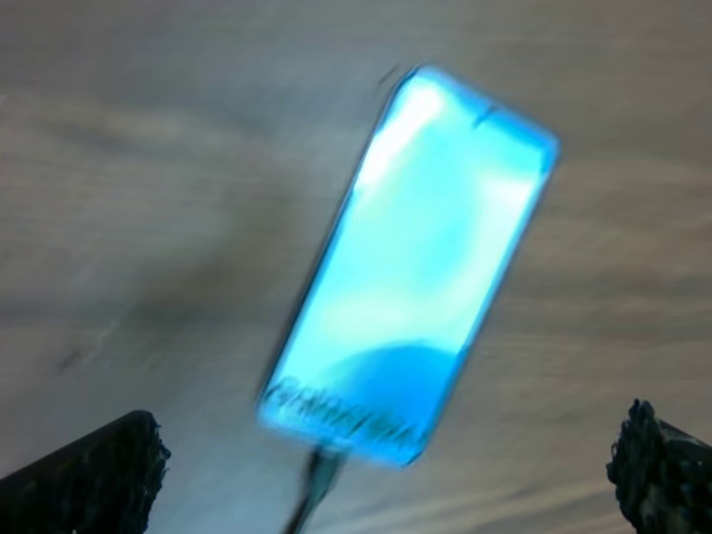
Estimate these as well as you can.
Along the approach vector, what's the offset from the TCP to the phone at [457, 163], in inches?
5 inches or so.
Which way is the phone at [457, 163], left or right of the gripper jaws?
From what I can see, right.
